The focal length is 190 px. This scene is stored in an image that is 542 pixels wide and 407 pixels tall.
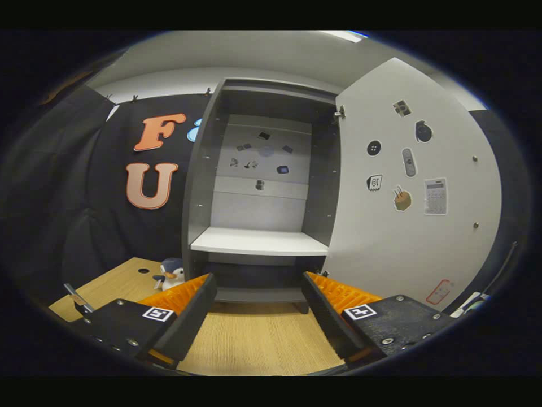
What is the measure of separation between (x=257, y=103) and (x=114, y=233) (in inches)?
39.44

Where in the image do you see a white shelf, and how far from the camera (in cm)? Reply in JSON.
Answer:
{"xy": [258, 242], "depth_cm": 55.6}

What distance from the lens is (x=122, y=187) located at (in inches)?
27.57

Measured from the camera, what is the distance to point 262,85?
18.49 inches

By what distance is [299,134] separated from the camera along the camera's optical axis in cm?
77.2

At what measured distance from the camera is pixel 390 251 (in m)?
0.247

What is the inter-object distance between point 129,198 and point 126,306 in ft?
3.048

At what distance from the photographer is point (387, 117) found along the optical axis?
10.13 inches

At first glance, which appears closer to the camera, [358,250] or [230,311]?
[358,250]

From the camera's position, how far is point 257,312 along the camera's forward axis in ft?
1.864

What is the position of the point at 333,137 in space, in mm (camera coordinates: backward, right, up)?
(-529, 208, 246)

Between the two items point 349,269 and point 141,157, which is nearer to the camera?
point 349,269

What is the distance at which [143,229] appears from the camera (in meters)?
0.745

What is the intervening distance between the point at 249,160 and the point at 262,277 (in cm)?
56.5

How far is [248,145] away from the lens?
0.728m

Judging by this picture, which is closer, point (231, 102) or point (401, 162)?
point (401, 162)

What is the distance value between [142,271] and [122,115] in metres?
1.078

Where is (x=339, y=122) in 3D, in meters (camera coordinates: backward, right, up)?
(-0.473, 0.212, 0.278)
